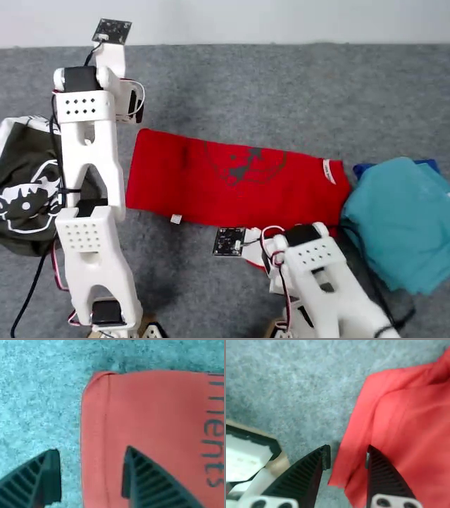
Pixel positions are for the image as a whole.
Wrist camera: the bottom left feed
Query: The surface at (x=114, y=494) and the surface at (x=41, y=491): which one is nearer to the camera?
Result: surface at (x=41, y=491)
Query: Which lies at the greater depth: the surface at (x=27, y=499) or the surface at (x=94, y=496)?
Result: surface at (x=94, y=496)
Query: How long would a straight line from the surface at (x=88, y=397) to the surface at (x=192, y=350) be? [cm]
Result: 7.3
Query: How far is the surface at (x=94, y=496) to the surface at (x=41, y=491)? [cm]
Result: 11.5
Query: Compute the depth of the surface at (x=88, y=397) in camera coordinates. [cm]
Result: 22.0
